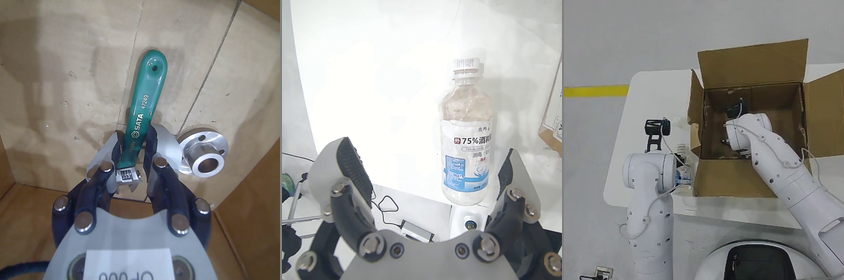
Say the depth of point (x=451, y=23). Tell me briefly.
Somewhere near 18.2 centimeters.
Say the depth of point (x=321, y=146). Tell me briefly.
Somewhere near 34.2 centimeters.
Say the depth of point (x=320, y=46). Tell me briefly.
Somewhere near 25.0 centimeters.
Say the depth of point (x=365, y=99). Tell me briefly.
Somewhere near 25.9 centimeters.
